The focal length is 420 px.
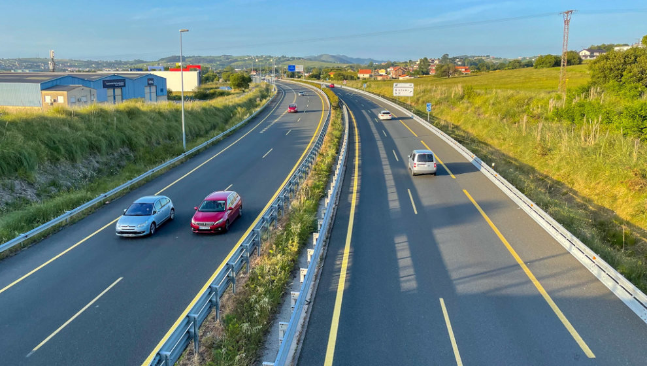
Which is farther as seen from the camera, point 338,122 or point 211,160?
point 338,122

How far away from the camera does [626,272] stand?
12047 millimetres

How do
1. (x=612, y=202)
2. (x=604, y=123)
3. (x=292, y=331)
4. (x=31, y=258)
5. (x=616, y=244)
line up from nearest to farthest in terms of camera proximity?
(x=292, y=331) < (x=31, y=258) < (x=616, y=244) < (x=612, y=202) < (x=604, y=123)

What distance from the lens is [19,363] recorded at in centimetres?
894

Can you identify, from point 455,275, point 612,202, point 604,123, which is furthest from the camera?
point 604,123

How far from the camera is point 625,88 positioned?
127 feet

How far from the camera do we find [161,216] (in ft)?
57.0

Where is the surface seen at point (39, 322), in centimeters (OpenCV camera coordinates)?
(-709, 348, 1045)

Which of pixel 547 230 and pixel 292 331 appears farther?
pixel 547 230

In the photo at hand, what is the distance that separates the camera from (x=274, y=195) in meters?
21.5

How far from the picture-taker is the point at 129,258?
14.3 meters

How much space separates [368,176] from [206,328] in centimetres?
1567

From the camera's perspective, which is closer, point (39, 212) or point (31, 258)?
point (31, 258)

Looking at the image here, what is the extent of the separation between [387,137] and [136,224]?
2715 centimetres

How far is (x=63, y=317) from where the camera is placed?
10.7 m

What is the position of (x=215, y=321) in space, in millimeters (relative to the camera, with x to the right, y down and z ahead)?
(-2671, 3413, 10336)

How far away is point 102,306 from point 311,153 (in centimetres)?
1778

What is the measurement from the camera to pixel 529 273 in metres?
11.9

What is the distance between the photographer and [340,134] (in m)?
37.7

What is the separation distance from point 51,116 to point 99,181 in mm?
6585

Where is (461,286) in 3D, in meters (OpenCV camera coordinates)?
(3.70, 2.77, 11.20)

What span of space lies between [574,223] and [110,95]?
73172mm

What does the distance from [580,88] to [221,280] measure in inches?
1790
